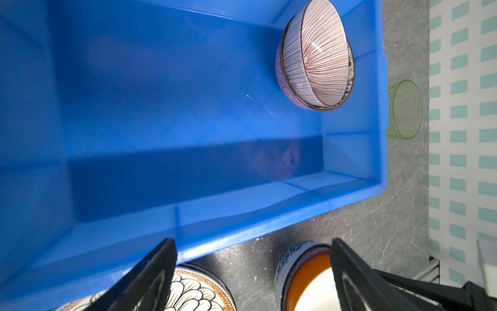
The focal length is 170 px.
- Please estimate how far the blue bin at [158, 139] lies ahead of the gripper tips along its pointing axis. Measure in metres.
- around 0.123 metres
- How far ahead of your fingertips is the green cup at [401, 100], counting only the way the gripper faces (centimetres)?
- around 18.9 centimetres
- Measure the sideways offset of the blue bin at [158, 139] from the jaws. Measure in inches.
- 4.1 inches left
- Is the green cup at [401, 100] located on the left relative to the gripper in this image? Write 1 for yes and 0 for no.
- 0
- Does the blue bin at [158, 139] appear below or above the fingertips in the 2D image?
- above
